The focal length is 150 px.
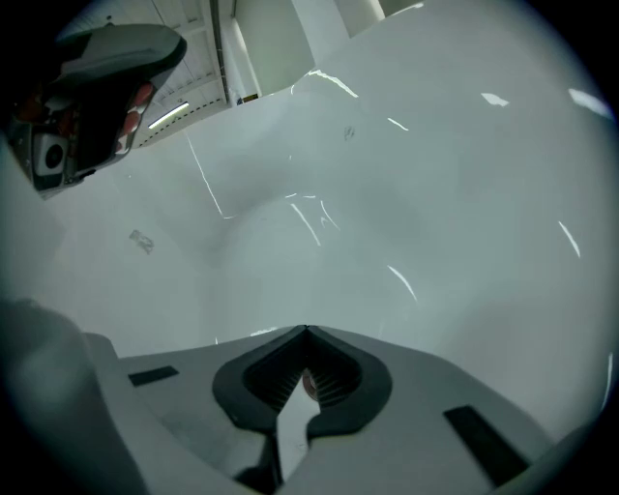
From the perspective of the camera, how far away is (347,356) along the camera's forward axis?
0.06 metres

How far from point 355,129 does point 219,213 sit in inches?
22.12

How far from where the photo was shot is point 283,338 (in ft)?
0.29

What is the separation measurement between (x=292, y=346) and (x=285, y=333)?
0.01 metres

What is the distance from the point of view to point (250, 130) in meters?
0.54

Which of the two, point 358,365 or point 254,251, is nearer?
point 358,365

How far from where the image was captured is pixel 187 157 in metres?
0.46

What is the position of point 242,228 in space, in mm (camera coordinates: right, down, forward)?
(-254, -83, 514)

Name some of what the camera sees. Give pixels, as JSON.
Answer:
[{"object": "stopper", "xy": [309, 386]}]

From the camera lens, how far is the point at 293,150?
0.53 m

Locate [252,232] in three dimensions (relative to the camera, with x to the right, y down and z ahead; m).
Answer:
(-0.199, -0.064, 0.487)

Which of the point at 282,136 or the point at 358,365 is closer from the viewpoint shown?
the point at 358,365

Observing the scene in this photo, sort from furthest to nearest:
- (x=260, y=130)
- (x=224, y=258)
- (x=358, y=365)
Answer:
(x=260, y=130)
(x=224, y=258)
(x=358, y=365)

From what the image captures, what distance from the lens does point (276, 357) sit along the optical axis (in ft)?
0.23

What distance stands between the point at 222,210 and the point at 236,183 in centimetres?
15.6

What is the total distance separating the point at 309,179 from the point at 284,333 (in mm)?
569

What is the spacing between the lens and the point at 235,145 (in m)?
0.56

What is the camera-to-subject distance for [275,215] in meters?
0.54
